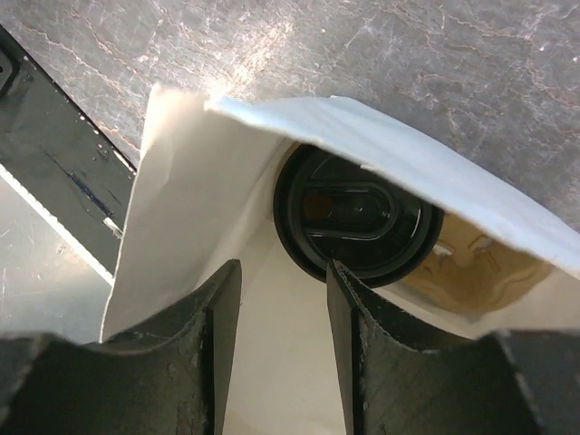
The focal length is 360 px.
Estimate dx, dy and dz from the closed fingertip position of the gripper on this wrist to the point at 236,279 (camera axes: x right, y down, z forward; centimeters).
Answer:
(-1.8, 0.3, -1.0)

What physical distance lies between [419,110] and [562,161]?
12.3 cm

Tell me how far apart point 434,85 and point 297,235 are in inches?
7.55

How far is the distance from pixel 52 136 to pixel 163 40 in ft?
0.524

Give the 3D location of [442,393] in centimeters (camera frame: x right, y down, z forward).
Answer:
(2.1, 2.4, 4.8)

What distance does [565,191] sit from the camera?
29.2cm

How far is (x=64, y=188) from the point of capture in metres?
0.379

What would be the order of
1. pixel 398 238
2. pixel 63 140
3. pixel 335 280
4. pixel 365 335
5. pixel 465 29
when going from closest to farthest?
1. pixel 365 335
2. pixel 335 280
3. pixel 398 238
4. pixel 465 29
5. pixel 63 140

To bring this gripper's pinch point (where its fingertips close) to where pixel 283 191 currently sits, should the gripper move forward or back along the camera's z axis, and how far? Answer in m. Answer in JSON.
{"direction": "forward", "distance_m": 0.038}

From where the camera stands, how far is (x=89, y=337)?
1.448 feet

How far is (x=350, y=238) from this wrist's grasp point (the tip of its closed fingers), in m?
0.050

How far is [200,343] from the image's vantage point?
82 mm

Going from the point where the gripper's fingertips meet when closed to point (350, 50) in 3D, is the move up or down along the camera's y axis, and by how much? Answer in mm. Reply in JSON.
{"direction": "up", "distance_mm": 159}

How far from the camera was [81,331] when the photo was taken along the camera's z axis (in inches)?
17.36

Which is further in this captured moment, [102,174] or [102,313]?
[102,313]

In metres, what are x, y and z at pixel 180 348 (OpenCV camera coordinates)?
(-0.021, 0.025, 0.068)

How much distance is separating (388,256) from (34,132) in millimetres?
380

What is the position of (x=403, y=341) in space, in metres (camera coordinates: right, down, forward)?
(0.022, 0.024, 0.068)

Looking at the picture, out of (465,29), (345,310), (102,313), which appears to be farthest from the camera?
(102,313)

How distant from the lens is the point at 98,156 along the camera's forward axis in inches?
14.23

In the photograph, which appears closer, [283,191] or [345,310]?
[345,310]

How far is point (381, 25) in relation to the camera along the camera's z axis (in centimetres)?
28.0

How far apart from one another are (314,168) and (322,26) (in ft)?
0.555

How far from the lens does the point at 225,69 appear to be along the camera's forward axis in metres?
0.313

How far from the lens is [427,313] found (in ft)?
0.974

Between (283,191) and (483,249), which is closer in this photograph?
(283,191)

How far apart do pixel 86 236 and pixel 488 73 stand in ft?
1.385
